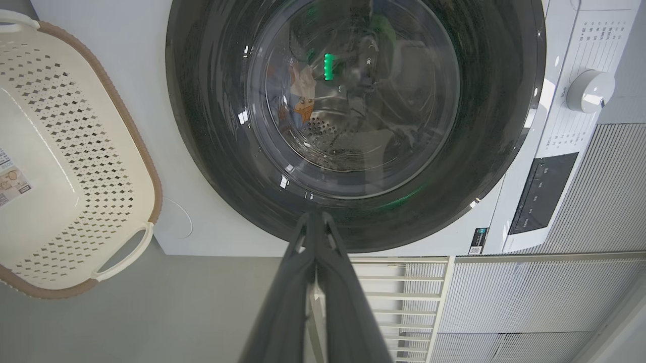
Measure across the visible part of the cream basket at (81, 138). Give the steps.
True size ≈ 30.3 cm
Endpoints: (81, 42), (81, 294)
Size in pixels = 294 − 42 = 252 px
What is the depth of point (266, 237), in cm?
46.8
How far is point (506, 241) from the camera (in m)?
0.39
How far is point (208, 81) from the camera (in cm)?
30.6
